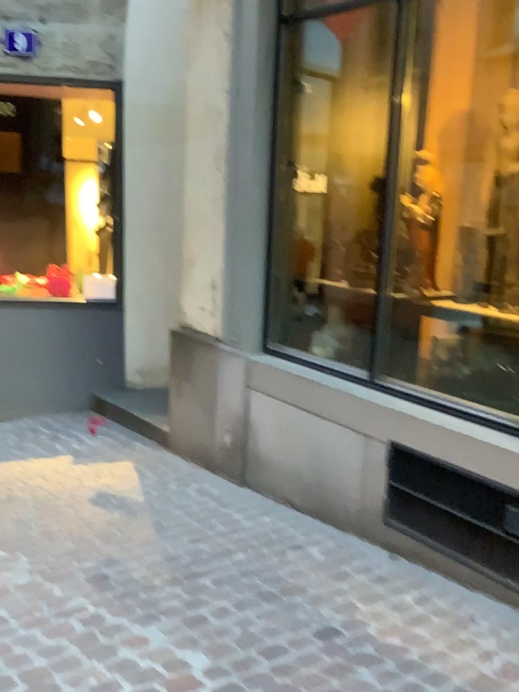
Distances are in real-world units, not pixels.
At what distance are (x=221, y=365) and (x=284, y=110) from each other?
49.5 inches

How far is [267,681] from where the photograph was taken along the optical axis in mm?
2438

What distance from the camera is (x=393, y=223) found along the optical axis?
4124mm

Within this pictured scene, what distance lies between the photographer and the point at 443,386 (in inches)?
138

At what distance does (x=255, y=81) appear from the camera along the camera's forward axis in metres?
4.13

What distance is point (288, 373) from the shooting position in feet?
13.2

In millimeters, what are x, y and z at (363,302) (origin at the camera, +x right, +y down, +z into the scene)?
(463, -191, 3964)

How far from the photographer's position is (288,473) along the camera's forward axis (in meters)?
4.04

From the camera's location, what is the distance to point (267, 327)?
4.33 metres

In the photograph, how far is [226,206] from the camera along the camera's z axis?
172 inches

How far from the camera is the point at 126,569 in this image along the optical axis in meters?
3.32

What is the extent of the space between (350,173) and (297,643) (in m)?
2.36

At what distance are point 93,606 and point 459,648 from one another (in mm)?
1223

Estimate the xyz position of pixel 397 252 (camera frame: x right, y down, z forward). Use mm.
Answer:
(626, -423, 4076)

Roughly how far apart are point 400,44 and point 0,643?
309cm

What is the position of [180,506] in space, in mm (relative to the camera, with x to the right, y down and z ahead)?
(-366, 743, 4074)

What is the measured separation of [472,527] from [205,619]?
98 cm
